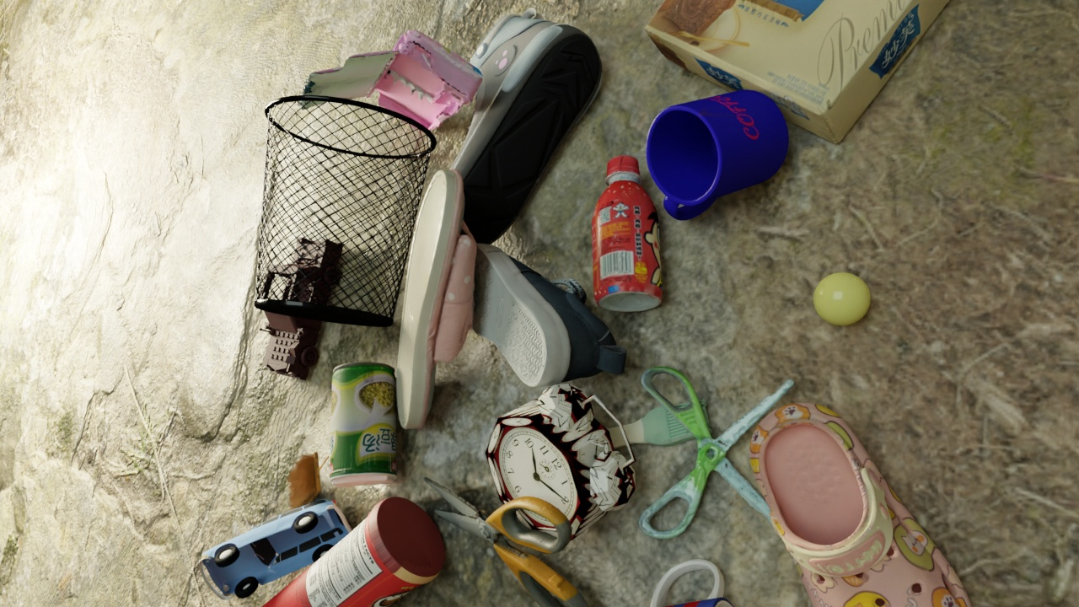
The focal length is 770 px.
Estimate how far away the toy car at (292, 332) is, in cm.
92.4
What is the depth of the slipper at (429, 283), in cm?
74.5
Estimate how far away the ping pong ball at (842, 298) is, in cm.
58.1
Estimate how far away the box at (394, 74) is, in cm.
79.0
